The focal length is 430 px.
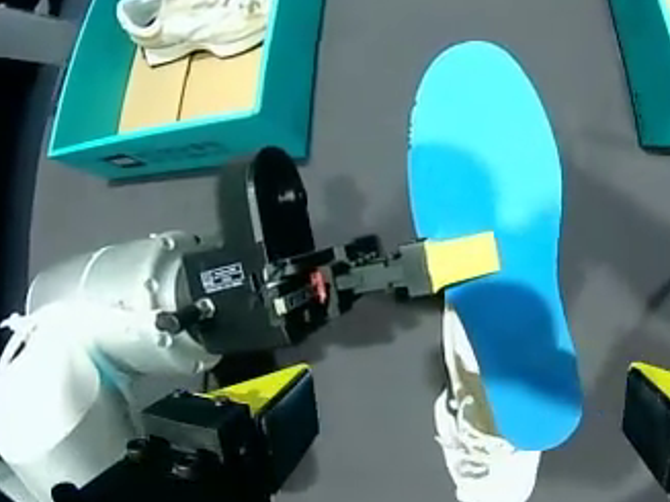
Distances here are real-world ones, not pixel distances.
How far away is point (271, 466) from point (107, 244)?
658 mm

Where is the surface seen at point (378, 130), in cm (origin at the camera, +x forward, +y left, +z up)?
(51.0, -4.8, 14.5)

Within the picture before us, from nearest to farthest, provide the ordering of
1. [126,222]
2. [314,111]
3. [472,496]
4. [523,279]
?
[523,279] < [472,496] < [314,111] < [126,222]

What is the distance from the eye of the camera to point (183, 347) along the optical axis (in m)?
0.27

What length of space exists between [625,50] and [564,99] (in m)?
0.11

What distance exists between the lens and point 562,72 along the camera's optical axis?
0.44m

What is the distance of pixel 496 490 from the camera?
1.216ft

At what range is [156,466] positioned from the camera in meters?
0.07

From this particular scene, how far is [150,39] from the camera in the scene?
559mm

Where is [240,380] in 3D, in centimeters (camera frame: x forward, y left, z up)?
(53.9, 12.9, -16.3)

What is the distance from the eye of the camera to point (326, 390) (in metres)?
0.50

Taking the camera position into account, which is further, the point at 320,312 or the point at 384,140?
the point at 384,140

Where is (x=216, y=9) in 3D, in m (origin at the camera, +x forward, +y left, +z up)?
(0.513, 0.184, 0.313)

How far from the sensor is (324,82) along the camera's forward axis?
1.770 feet

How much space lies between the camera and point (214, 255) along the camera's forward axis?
0.804 ft

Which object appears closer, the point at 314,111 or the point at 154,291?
the point at 154,291

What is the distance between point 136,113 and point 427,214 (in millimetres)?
594

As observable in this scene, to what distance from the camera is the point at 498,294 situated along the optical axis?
0.23 metres

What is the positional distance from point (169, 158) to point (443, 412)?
0.45 meters

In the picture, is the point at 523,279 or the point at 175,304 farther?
the point at 175,304

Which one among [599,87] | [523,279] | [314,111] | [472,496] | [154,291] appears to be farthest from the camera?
[314,111]

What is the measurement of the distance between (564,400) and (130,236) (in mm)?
613

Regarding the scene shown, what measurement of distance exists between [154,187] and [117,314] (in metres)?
0.40
